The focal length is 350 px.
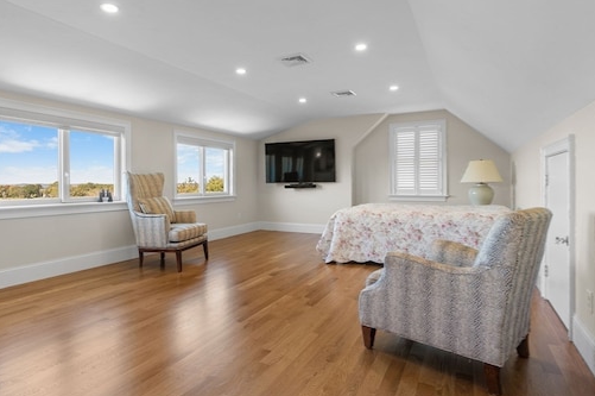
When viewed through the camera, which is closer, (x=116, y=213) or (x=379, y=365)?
(x=379, y=365)

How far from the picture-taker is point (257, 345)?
94.7 inches

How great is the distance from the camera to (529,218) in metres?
1.83

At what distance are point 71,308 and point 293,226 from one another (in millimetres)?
5174

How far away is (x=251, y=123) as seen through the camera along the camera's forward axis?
670 centimetres

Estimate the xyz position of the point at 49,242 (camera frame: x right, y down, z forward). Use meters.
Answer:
(-3.01, 0.53, 3.99)

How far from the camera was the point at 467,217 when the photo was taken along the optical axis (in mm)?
4312

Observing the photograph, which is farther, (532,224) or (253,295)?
(253,295)

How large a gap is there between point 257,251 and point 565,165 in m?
4.09

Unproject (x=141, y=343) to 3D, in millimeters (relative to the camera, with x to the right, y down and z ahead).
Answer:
(-1090, 1004, 2385)

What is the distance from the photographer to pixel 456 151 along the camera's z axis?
6691mm

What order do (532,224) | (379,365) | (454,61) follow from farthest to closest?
(454,61)
(379,365)
(532,224)

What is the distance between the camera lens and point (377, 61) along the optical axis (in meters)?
3.95

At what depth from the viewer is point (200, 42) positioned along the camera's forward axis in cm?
320

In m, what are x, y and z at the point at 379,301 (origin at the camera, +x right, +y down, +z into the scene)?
(0.50, 0.64, 2.25)

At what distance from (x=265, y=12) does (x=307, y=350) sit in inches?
99.8

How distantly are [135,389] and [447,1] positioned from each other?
2.87 metres

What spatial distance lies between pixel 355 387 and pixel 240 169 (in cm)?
609

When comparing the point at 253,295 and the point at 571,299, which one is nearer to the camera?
the point at 571,299

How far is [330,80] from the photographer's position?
4.66 meters

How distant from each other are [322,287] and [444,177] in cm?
413

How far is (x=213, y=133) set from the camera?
671cm

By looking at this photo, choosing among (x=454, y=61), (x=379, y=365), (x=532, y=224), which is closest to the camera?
(x=532, y=224)
